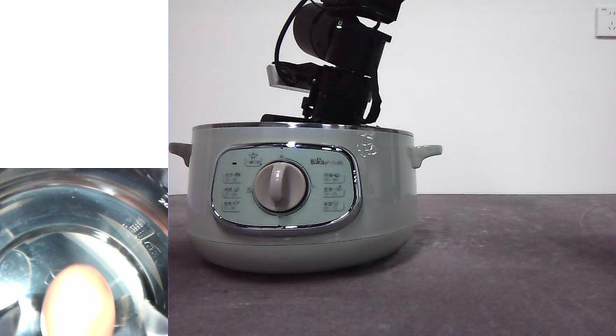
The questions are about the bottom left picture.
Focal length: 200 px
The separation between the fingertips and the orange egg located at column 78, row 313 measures 3 centimeters.
